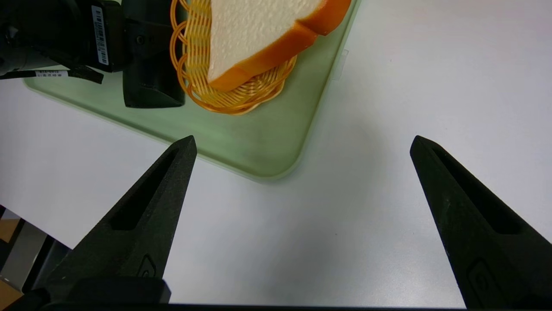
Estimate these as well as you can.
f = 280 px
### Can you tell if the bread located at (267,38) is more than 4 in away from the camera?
yep

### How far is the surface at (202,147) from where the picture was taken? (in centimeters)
27.6

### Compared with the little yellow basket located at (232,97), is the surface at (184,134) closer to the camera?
nope

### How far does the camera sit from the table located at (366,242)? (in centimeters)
22.5

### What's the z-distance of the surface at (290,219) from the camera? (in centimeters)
24.4

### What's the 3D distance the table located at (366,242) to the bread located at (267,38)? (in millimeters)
173

